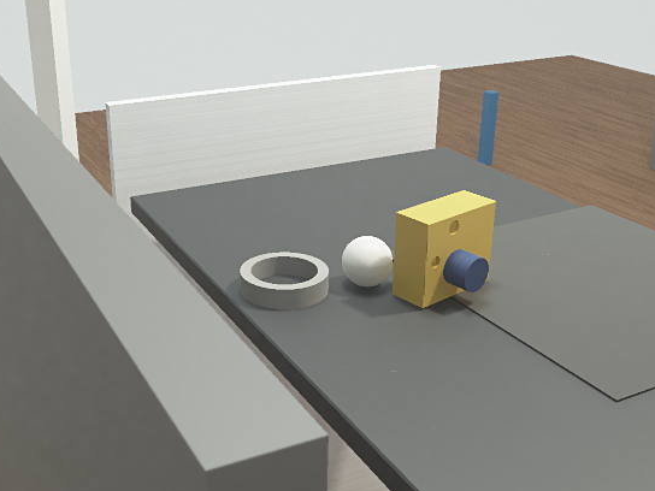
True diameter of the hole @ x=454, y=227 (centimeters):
1.6
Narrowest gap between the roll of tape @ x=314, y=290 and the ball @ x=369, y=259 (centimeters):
1.7
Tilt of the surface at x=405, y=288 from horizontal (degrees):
90
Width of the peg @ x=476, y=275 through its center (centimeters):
3.9
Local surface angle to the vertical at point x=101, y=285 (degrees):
90
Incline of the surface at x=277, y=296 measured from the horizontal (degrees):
90
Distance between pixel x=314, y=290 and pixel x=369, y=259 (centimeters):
7.0
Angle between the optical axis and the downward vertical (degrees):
67
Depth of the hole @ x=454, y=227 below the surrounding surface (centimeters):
0.4
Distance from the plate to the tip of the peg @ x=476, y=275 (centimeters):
3.0
